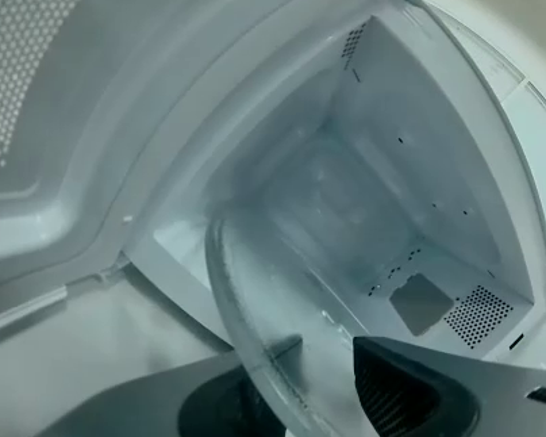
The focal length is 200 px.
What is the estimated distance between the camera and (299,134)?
0.312 metres

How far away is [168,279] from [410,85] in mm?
196

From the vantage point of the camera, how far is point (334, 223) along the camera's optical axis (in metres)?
0.349

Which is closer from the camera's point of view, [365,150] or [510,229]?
[510,229]

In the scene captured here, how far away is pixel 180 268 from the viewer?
4.77 inches

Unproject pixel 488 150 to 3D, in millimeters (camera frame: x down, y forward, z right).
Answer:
(-47, 80, 126)

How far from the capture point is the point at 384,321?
252mm

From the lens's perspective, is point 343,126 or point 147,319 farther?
point 343,126

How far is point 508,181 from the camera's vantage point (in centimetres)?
7.8

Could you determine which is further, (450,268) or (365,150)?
(365,150)

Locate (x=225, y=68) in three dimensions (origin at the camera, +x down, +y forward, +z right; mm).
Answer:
(-67, 83, -24)

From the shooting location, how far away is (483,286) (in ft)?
0.494

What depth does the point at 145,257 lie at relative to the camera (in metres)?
0.122

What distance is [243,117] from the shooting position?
0.107m

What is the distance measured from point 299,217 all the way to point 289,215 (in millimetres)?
17

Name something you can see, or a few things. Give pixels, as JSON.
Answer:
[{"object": "clear glass turntable plate", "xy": [281, 330]}]

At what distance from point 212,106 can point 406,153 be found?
0.675 ft

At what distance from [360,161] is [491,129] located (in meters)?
0.247
